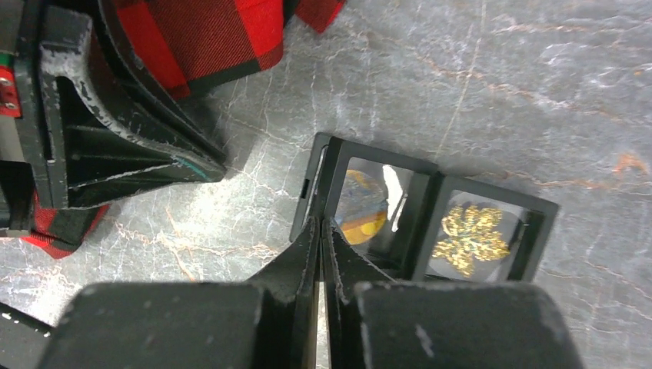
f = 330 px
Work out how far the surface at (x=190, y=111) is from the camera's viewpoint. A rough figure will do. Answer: 209 mm
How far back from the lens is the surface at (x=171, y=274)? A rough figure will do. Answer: 225 mm
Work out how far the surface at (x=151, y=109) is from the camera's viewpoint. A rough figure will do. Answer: 150 mm
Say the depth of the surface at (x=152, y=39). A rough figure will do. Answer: 155 mm
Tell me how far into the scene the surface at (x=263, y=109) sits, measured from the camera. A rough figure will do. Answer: 206 mm
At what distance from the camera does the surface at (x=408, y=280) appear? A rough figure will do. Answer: 184 mm
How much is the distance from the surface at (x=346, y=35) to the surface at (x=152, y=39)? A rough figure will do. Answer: 105 mm
